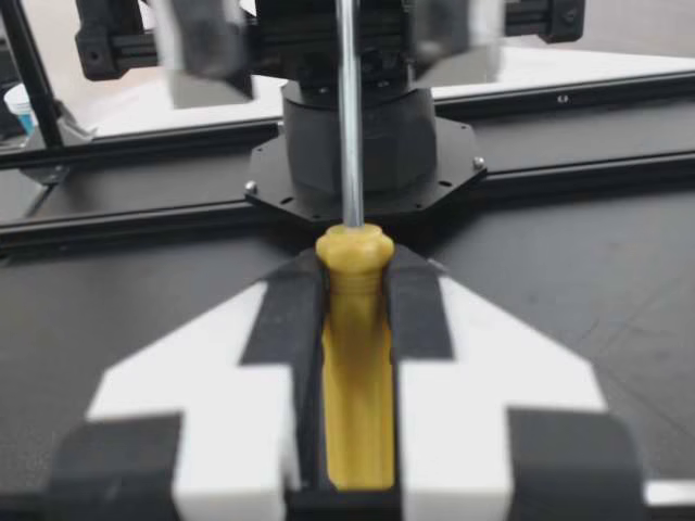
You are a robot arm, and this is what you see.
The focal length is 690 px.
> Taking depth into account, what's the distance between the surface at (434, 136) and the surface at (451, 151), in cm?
3.8
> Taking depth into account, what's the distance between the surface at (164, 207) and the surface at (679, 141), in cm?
47.0
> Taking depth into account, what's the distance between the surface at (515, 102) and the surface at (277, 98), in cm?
26.0
